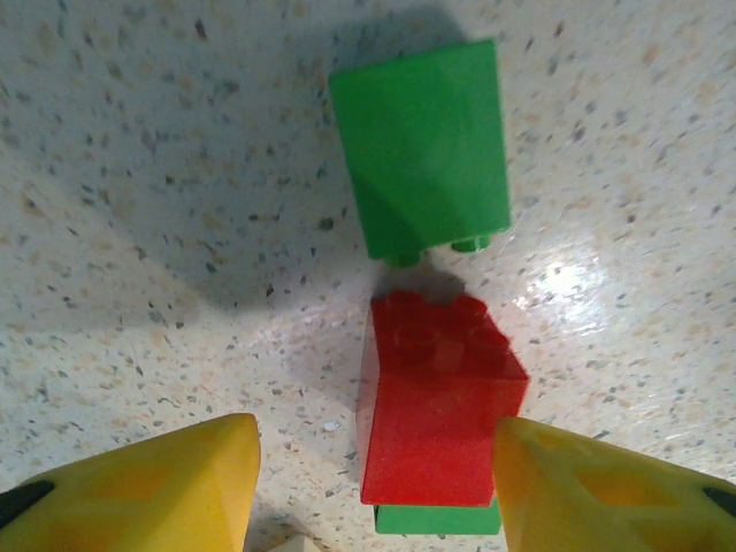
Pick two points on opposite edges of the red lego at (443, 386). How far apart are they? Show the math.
True span ≈ 4.8 cm
Endpoints: (436, 505), (448, 305)
Span in pixels = √((448 - 436)² + (505 - 305)²) = 200 px
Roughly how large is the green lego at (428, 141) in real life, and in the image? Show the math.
True span ≈ 3.8 cm
Endpoints: (410, 58), (452, 246)
Span in pixels = √((452 - 410)² + (246 - 58)²) = 193 px
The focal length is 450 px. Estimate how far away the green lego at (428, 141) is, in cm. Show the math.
Distance from the camera = focal length × true span / span in pixels = 450 × 3.8 / 193 = 8.9 cm
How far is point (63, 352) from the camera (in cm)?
11.9
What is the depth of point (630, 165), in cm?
10.7
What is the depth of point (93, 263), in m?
0.11
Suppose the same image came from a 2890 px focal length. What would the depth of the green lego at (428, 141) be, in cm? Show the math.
Distance from the camera = focal length × true span / span in pixels = 2890 × 3.8 / 193 = 56.9 cm
